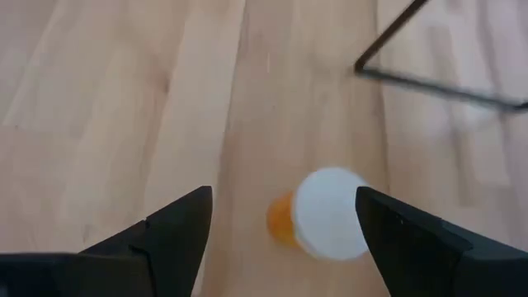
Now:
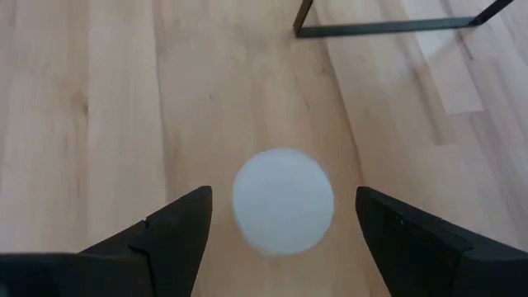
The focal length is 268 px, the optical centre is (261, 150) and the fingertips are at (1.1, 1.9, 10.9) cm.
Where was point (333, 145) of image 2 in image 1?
[370, 180]
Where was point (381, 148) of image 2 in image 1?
[412, 195]
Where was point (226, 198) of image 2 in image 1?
[269, 205]
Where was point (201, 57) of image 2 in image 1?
[274, 71]
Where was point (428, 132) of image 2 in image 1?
[459, 192]
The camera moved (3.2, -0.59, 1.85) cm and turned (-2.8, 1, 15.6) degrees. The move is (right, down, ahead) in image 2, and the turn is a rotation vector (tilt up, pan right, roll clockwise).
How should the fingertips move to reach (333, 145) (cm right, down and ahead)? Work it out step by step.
Same point in image 1: (370, 180)
Lens distortion: small
With the camera's turn undone = (370, 180) rotated by (2.8, -1, -15.6) degrees = (367, 137)
Disparity in x = 367 - 333 = 34 px
Pixels from centre = 367 - 261 = 106 px
Depth = (focal length × move right - pixels from centre × move ahead) / disparity = (268 × 3.2 - 106 × 1.85) / 34 = (857.6 - 196.1) / 34 = 661.5 / 34 = 19.5 cm
Right of the camera = (x - centre x) × depth / focal length = (333 - 261) × 19.5 / 268 = 5.2 cm
Down from the camera = (y - centre y) × depth / focal length = (145 - 150) × 19.5 / 268 = -0.4 cm
Offset = (right, down, depth) - fingertips = (5.2, -0.4, 19.5) - (1.1, 1.9, 10.9) = (4.1, -2.3, 8.6) cm
Between the fingers? no
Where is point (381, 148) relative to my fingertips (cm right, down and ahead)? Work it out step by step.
Same point in image 1: (412, 195)
Lens distortion: small
With the camera's turn undone = (412, 195) rotated by (2.8, -1, -15.6) degrees = (410, 140)
Disparity in x = 410 - 381 = 29 px
Pixels from centre = 410 - 261 = 149 px
Depth = (focal length × move right - pixels from centre × move ahead) / disparity = (268 × 3.2 - 149 × 1.85) / 29 = (857.6 - 275.65) / 29 = 581.95 / 29 = 20.1 cm
Right of the camera = (x - centre x) × depth / focal length = (381 - 261) × 20.1 / 268 = 9.0 cm
Down from the camera = (y - centre y) × depth / focal length = (148 - 150) × 20.1 / 268 = -0.2 cm
Offset = (right, down, depth) - fingertips = (9.0, -0.2, 20.1) - (1.1, 1.9, 10.9) = (7.9, -2.1, 9.2) cm
Between the fingers? no
